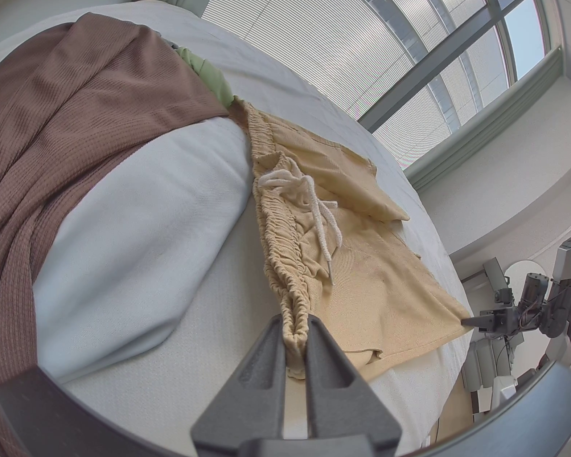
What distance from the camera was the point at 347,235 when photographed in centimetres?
25.2

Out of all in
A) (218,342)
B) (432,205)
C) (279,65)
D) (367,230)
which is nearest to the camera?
(218,342)

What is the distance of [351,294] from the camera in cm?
20.0

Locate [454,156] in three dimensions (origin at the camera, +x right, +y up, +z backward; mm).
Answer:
(1668, 694, -1378)

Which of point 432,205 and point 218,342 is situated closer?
point 218,342

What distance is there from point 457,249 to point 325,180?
7.044 ft

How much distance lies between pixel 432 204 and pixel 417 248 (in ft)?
5.780

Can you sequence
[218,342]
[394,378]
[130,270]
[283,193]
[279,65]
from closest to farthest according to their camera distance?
[130,270], [218,342], [283,193], [394,378], [279,65]

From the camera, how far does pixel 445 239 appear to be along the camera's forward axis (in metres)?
1.583

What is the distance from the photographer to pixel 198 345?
0.352 ft

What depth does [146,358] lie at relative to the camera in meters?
0.084

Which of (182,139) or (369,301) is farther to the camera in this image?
(369,301)

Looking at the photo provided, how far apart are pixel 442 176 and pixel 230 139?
89.96 inches

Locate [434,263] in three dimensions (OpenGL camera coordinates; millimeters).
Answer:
(498, -123, -523)

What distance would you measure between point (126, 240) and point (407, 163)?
210.4 centimetres

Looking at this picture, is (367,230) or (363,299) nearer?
(363,299)

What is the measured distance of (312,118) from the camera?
18.77 inches

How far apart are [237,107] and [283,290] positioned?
22.9 centimetres

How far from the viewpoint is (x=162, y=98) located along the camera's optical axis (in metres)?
0.130

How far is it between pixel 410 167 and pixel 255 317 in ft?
6.638

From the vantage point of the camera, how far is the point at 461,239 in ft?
4.784

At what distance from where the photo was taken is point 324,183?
0.223 metres

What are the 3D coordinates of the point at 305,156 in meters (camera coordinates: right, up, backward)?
(0.023, 0.083, -0.208)
